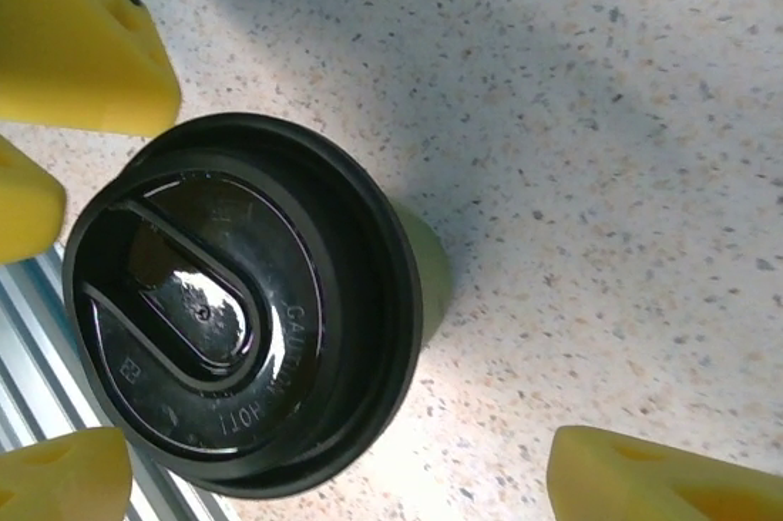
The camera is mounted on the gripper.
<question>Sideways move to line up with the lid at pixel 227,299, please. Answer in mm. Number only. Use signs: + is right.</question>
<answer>-23</answer>
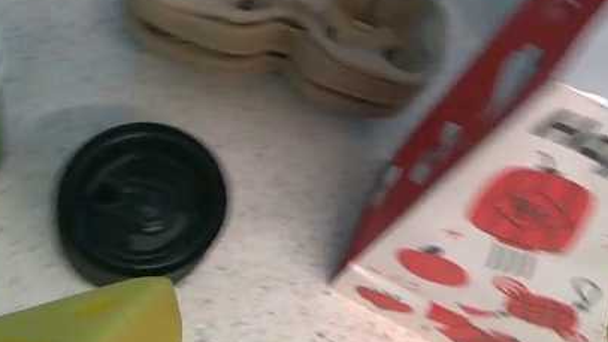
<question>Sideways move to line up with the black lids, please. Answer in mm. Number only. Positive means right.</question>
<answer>-143</answer>
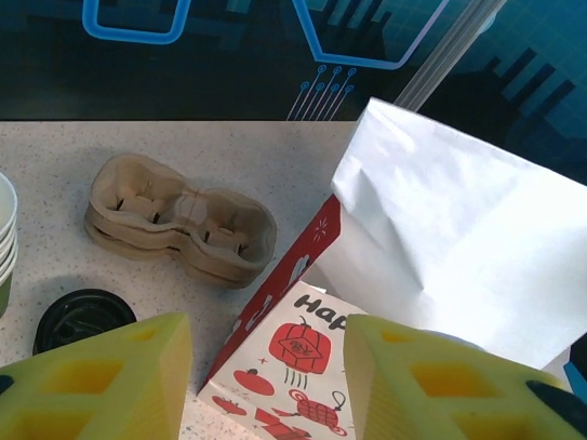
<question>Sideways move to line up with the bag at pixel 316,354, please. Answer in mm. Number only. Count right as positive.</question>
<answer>35</answer>
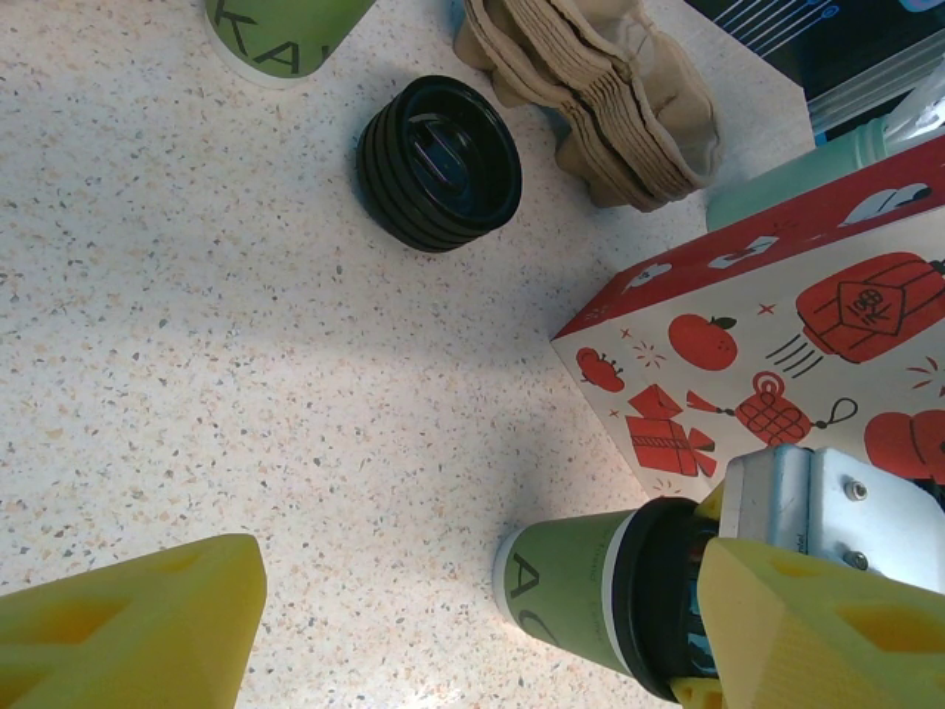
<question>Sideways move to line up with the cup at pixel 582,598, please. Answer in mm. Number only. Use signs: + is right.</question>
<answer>47</answer>
